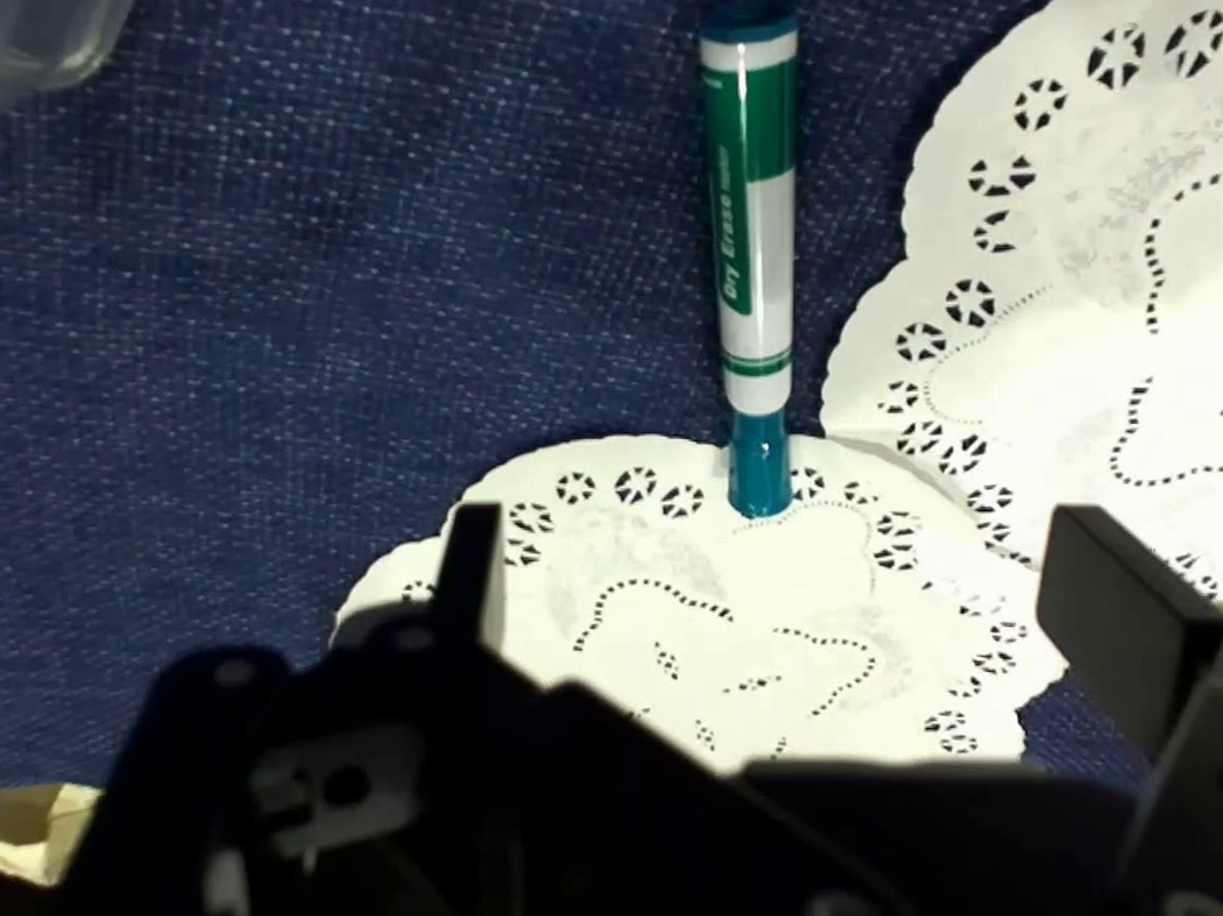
Up or down in the image: which way must the marker near (758, 262) move to reach the paper doily near (711, 603)?
Answer: down
is the marker near (758, 262) more than 4.3 cm across
Answer: nope
